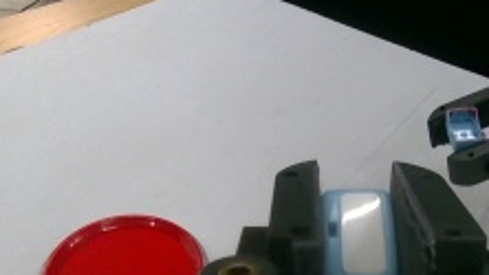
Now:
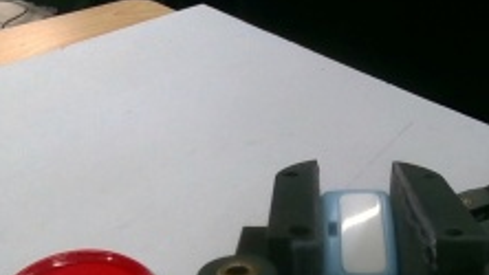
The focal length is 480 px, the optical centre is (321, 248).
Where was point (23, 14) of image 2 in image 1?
[38, 0]
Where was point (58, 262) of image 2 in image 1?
[105, 227]
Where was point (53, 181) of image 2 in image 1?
[92, 153]
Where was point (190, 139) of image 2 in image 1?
[219, 110]
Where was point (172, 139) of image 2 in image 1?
[202, 110]
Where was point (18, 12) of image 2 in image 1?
out of view
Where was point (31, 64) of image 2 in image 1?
[61, 42]
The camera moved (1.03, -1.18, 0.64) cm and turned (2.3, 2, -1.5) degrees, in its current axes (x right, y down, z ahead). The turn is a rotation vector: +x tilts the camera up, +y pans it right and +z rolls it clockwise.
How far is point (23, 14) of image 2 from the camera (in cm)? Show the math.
Same point in image 1: (38, 0)
Lens distortion: small
Corrected for the turn = (38, 0) rotated by (-2.3, -2, 1.5) degrees = (27, 12)
Shift in x = 27 - 23 = 4 px, too small to triangulate
Depth by eye: about 178.2 cm
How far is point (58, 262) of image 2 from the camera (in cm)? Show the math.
Same point in image 1: (105, 227)
Lens distortion: small
Corrected for the turn = (105, 227) rotated by (-2.3, -2, 1.5) degrees = (85, 240)
Shift in x = 85 - 58 = 27 px
Pixels from centre = 85 - 321 = -236 px
Depth = (focal length * move right - pixels from centre * move ahead) / shift = (480 * 1.03 - (-236) * 0.64) / 27 = (494.4 - (-151.04)) / 27 = 645.44 / 27 = 23.9 cm
